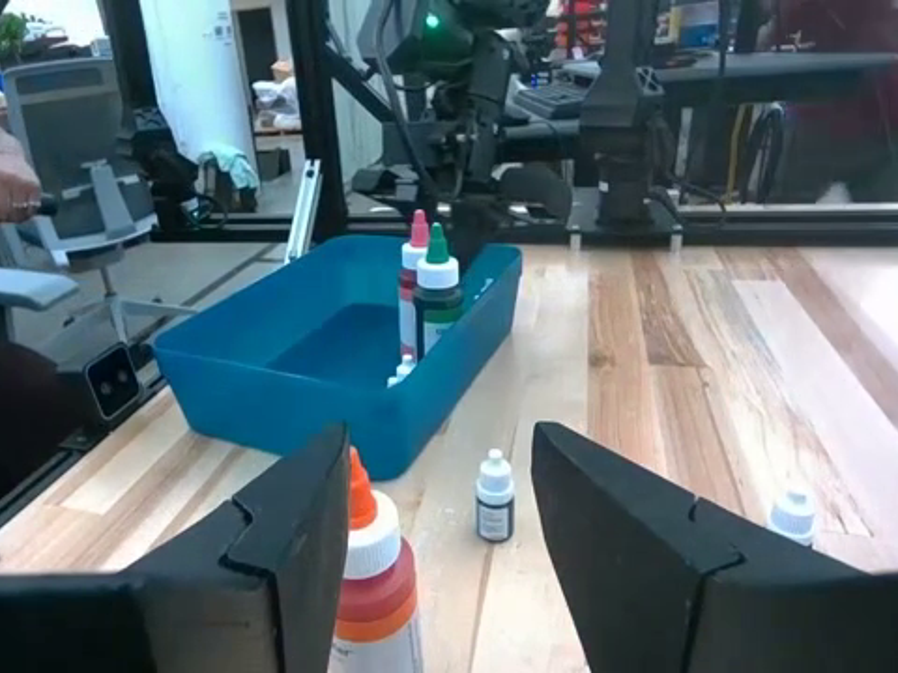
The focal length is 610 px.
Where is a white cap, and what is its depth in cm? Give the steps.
Location: (375, 541)
Edge pixels: (370, 576), (381, 495)
Size in the image = √((381 - 370)² + (576 - 495)²) = 82 px
Real size ≈ 2.5 cm
Distance from the camera = focal length · real size / size in the image = 610 · 2.5 / 82 = 18.6 cm
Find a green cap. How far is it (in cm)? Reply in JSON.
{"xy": [438, 249], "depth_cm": 39.7}
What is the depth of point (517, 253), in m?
0.488
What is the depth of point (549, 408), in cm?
41.3
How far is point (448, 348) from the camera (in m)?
0.380
